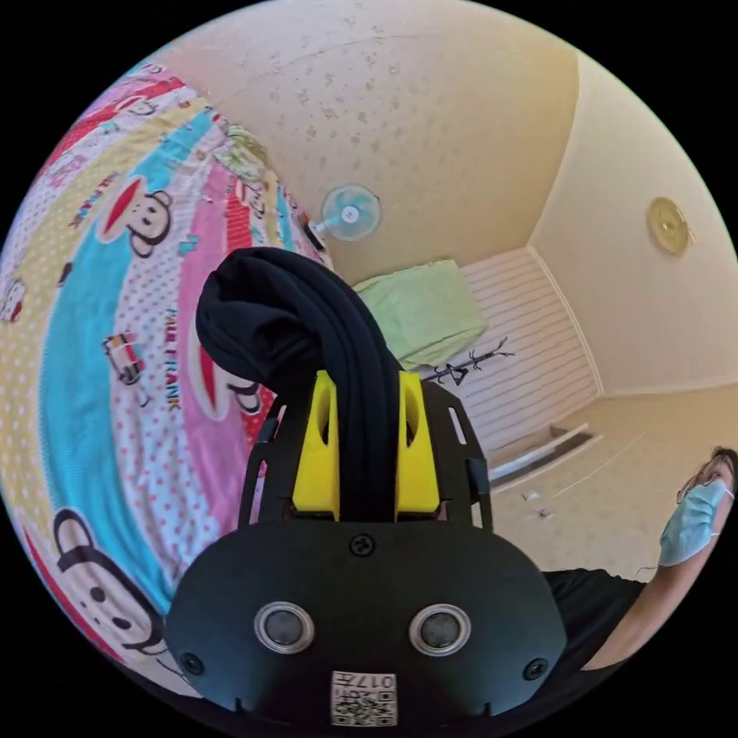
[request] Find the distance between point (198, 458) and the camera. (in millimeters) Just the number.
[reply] 222
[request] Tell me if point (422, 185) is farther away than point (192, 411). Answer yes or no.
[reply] Yes.
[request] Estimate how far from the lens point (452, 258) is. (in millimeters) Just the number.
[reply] 1902
